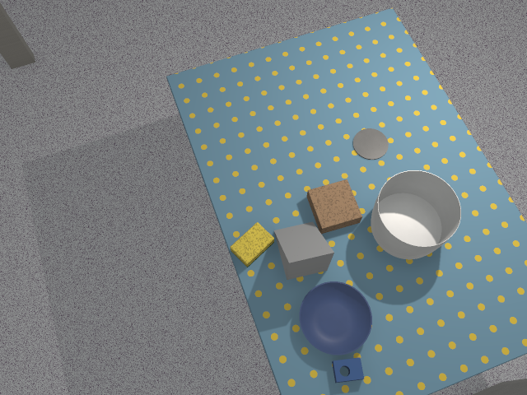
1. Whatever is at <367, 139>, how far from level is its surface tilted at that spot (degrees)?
0 degrees
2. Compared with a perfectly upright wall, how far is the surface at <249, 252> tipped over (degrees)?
90 degrees
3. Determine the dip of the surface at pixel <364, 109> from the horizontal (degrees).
0 degrees
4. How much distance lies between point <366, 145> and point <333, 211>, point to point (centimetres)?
23.9 cm
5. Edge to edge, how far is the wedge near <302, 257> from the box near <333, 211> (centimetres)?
0.8 cm
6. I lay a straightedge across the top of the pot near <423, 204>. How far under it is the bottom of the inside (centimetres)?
11.8 cm
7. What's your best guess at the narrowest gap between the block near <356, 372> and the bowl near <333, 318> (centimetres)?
1.2 cm
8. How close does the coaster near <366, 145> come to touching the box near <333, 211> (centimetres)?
10.0 cm
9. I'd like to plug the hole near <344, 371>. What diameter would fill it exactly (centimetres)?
2.3 cm
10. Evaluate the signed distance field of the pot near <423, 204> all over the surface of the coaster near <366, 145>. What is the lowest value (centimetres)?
11.1 cm
